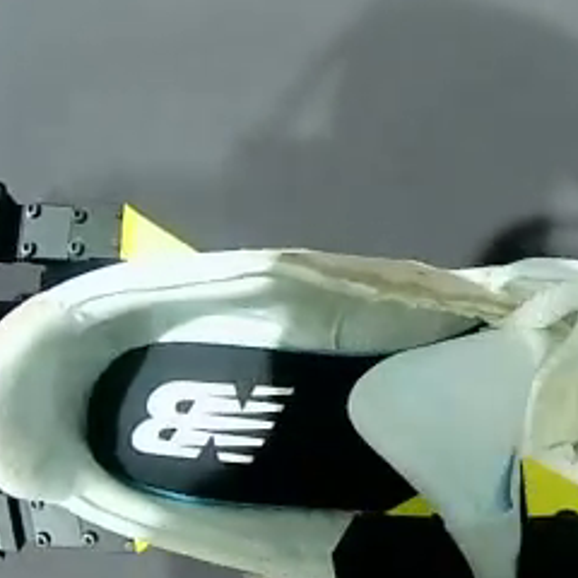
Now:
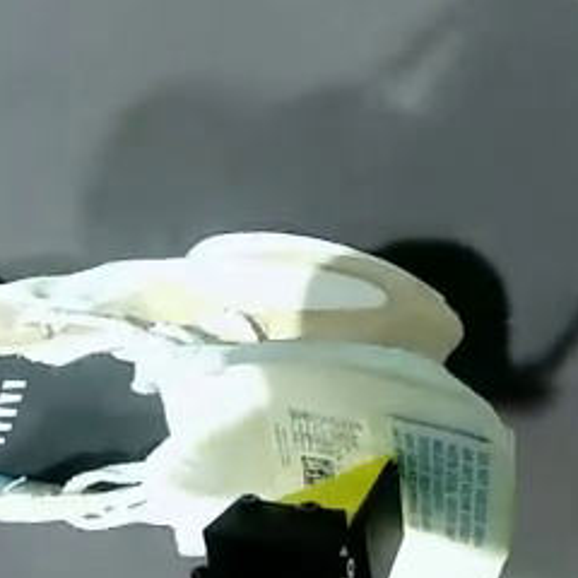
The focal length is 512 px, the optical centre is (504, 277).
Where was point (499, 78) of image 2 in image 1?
out of view
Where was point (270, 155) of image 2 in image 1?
[571, 194]
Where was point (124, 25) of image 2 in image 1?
[403, 26]
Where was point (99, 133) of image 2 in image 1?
[377, 130]
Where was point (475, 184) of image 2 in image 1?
out of view
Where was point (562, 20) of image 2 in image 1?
out of view
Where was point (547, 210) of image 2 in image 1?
out of view
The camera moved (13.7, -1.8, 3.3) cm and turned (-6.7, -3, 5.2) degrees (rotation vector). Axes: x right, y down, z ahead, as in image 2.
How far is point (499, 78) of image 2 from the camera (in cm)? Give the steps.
In image 1: out of view, so can't triangulate
Depth ≈ 21.5 cm
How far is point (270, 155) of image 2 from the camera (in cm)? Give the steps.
In image 1: (571, 194)
Lens distortion: too large to triangulate
Depth ≈ 19.5 cm
